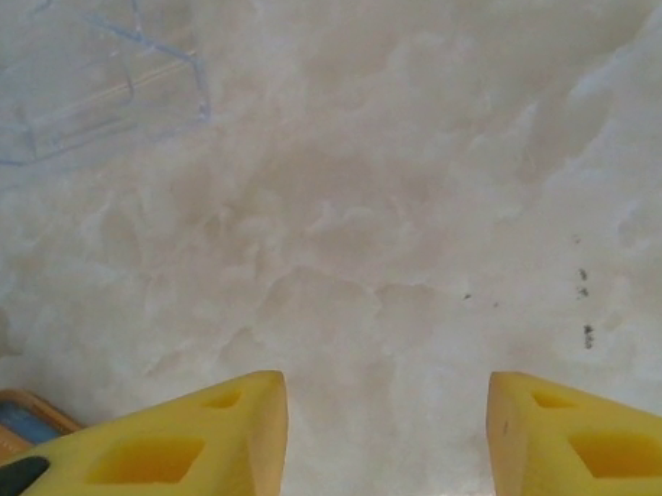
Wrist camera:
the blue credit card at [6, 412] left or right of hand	left
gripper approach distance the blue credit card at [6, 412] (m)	0.11
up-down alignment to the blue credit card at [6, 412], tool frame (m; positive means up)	-0.12
